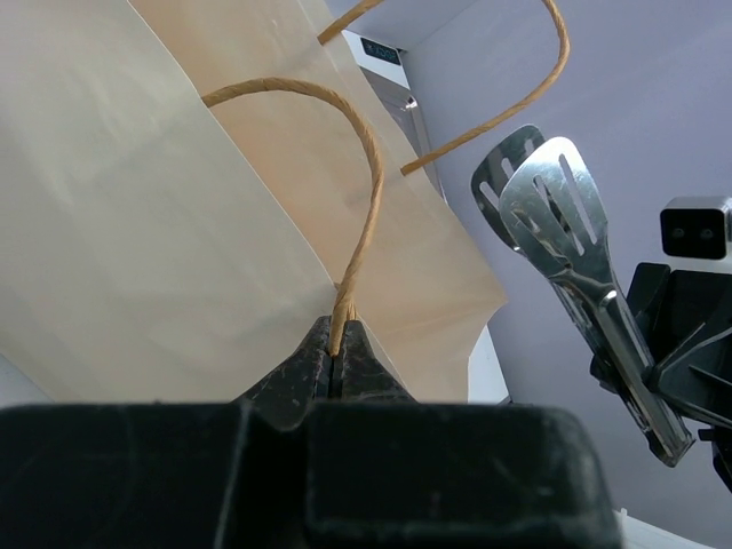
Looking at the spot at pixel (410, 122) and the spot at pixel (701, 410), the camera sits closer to the spot at pixel (701, 410).
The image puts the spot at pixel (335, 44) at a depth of 21.6cm.
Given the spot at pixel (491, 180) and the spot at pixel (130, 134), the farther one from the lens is the spot at pixel (491, 180).
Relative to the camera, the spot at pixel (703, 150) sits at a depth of 63.0cm.
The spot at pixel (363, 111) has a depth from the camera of 22.2cm.
